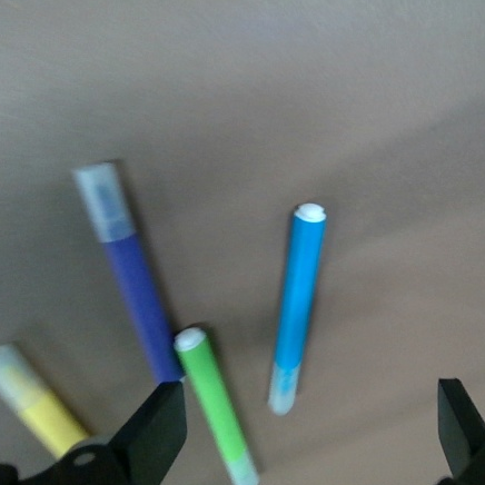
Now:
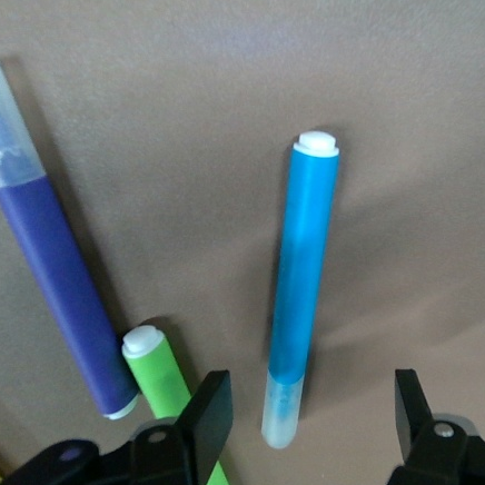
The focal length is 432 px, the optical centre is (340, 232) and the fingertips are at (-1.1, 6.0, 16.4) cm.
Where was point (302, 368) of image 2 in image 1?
[299, 359]
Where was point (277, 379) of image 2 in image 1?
[281, 367]
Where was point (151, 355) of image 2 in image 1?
[195, 349]
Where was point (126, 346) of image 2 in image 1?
[177, 343]
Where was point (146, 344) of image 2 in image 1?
[192, 341]
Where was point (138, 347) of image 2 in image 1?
[186, 343]
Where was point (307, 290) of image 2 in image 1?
[302, 311]
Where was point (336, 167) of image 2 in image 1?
[323, 227]
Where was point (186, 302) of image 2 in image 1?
[221, 311]
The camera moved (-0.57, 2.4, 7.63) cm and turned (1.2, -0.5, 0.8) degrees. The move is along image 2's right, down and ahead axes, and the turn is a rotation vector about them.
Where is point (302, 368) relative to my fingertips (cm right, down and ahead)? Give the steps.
In image 1: (299, 359)
Lens distortion: small
With the camera's turn undone = (299, 359) rotated by (-1.2, 0.5, -0.8) degrees = (304, 369)
Parallax in x = 304 - 302 = 2 px, too small to triangulate
Depth by eye ~ 17.6 cm
Right of the camera = (x - centre x) * depth / focal length = (302 - 340) * 17.6 / 432 = -1.5 cm
Down from the camera = (y - centre y) * depth / focal length = (368 - 232) * 17.6 / 432 = 5.5 cm
From the fingertips = (right, down, depth) - fingertips = (-1.5, 5.5, 17.6) - (-1.1, 6.0, 16.4) = (-0.4, -0.5, 1.2) cm
Between the fingers? maybe
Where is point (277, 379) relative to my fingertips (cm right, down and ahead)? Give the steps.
In image 1: (281, 367)
Lens distortion: small
With the camera's turn undone = (281, 367) rotated by (-1.2, 0.5, -0.8) degrees = (286, 378)
Parallax in x = 286 - 277 = 9 px, too small to triangulate
Depth by eye ~ 17.4 cm
Right of the camera = (x - centre x) * depth / focal length = (277 - 340) * 17.4 / 432 = -2.5 cm
Down from the camera = (y - centre y) * depth / focal length = (379 - 232) * 17.4 / 432 = 5.9 cm
From the fingertips = (right, down, depth) - fingertips = (-2.5, 5.9, 17.4) - (-1.1, 6.0, 16.4) = (-1.4, -0.1, 1.0) cm
Between the fingers? maybe
